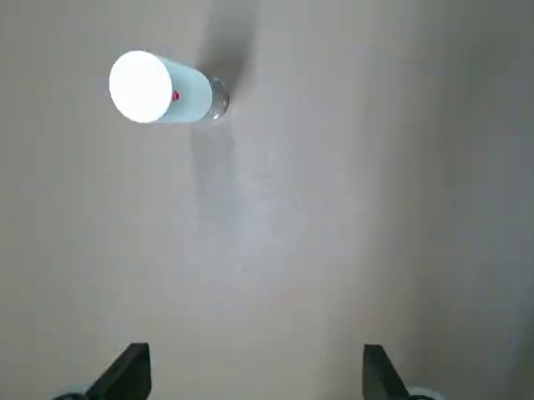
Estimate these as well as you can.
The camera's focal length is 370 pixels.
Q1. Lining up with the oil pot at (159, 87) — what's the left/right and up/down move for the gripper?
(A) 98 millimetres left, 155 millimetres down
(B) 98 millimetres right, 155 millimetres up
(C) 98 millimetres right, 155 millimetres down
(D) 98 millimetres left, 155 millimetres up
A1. (D) 98 millimetres left, 155 millimetres up

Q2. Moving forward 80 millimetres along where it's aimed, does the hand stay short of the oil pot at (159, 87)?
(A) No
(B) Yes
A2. (B) Yes

